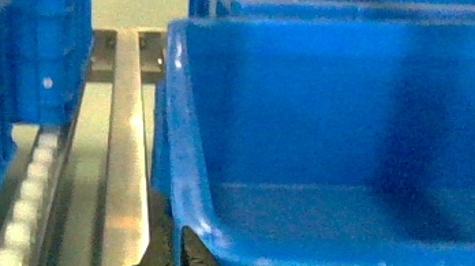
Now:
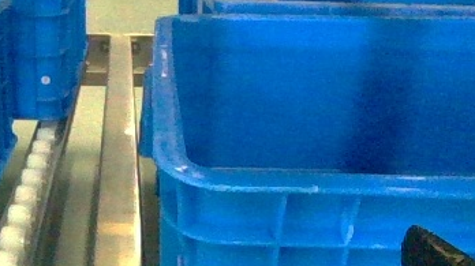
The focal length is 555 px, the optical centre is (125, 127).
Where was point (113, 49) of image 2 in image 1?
[120, 45]
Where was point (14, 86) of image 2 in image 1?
[13, 90]
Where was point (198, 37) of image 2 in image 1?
[215, 44]
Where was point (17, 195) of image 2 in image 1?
[15, 212]
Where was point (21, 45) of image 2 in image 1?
[21, 46]
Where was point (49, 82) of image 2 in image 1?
[52, 85]
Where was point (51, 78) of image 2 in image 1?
[53, 81]
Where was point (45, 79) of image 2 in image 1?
[48, 82]
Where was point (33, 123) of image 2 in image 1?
[34, 128]
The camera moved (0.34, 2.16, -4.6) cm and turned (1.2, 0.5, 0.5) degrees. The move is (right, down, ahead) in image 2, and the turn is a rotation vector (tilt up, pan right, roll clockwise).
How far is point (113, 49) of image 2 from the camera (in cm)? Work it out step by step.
Same point in image 1: (120, 45)
Lens distortion: small
Without the rotation = (120, 45) rotated by (-1.2, -0.5, -0.5) degrees = (115, 57)
Shift in y = 57 - 49 = 8 px, too small to triangulate
Depth by eye ~ 99.9 cm
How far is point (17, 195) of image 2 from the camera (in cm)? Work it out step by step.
Same point in image 1: (15, 212)
Lens distortion: small
Without the rotation = (15, 212) rotated by (-1.2, -0.5, -0.5) degrees = (10, 225)
Shift in y = 225 - 195 = 30 px
Pixels from centre = 225 - 127 = 98 px
Depth = (focal length * move down - pixels from centre * move ahead) / shift = (555 * 2.16 - 98 * (-4.6)) / 30 = (1198.8 - (-450.8)) / 30 = 1649.6 / 30 = 55.0 cm
